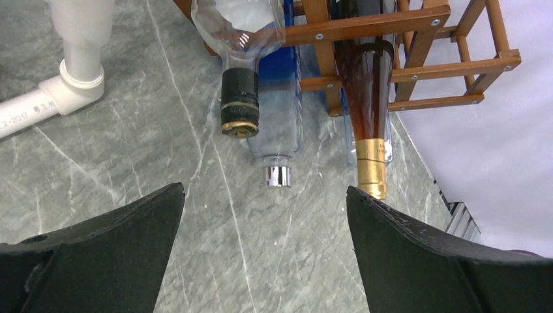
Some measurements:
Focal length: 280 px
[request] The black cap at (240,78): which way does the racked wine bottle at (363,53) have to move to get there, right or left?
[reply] left
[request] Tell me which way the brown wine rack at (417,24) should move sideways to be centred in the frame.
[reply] left
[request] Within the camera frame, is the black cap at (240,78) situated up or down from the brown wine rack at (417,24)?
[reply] down
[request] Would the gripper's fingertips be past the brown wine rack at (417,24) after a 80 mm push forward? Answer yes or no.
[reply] no
